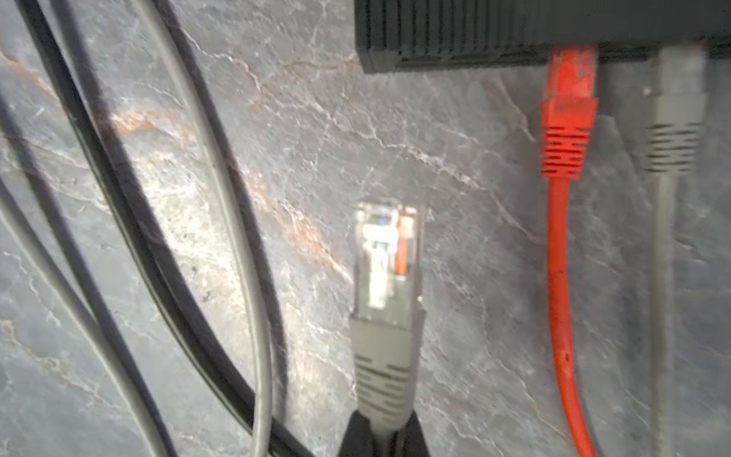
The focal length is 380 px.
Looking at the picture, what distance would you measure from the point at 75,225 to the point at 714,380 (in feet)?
0.793

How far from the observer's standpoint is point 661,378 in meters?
0.136

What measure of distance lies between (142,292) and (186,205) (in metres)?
0.038

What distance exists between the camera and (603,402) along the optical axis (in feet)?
0.459

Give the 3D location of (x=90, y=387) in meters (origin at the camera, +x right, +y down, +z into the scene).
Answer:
(-0.113, 0.061, 0.164)

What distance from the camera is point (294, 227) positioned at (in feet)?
0.463

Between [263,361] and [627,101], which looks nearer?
[627,101]

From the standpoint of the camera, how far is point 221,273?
0.485ft

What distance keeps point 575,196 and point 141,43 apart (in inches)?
6.26

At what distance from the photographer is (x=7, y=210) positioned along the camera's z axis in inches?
5.53

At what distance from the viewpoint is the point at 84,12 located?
0.135m

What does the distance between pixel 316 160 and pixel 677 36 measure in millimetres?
108

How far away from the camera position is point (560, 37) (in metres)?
0.096

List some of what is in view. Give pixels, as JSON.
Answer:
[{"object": "grey-booted clear plug", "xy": [385, 269]}]

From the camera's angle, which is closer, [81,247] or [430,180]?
[430,180]

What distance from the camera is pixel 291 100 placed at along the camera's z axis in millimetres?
133

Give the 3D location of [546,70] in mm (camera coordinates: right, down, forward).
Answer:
(59, -49, 122)
